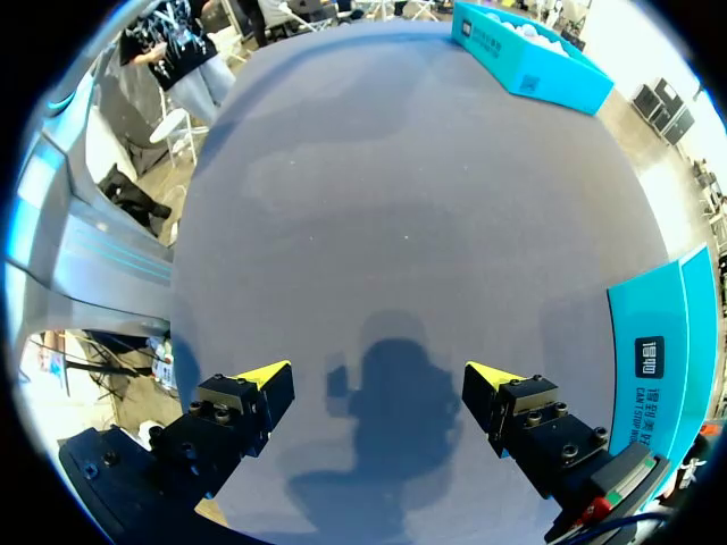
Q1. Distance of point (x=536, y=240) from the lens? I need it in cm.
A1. 25.0 centimeters

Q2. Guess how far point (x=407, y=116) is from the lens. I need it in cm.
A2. 30.8 centimeters

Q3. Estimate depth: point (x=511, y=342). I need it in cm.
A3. 22.7 centimeters

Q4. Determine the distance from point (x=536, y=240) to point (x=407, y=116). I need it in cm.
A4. 26.2 centimeters

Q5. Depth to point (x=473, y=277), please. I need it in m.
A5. 0.246 meters

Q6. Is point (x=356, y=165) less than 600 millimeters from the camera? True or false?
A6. true

